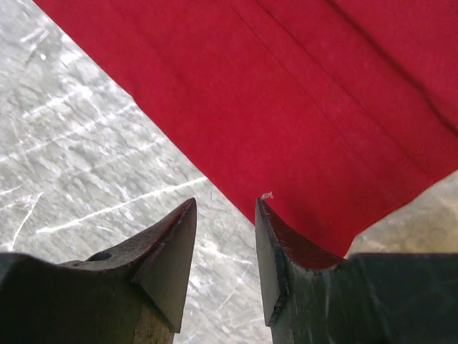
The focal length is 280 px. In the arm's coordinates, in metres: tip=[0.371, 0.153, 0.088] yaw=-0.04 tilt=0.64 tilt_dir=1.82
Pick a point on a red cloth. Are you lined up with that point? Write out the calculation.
Red cloth: at (318, 103)
Where the gripper would land, going straight down: (248, 170)
Gap right in the image ≈ 0.049 m
Gap up in the image ≈ 0.050 m
Image right, in the arm's axes = (cos(yaw), sin(yaw)) = (cos(-0.04), sin(-0.04)) = (0.999, -0.040)
Image up, in the arm's axes = (-sin(yaw), cos(yaw)) = (0.040, 0.999)
Move = gap right * image right + gap up * image up = 0.049 * (0.999, -0.040) + 0.050 * (0.040, 0.999) = (0.051, 0.048) m
New position = tip + move = (0.371, 0.153) + (0.051, 0.048) = (0.422, 0.201) m
Distance to move = sqrt(0.051^2 + 0.048^2) = 0.070 m
Lined up (within 0.02 m)? 0.070 >= 0.02, so no
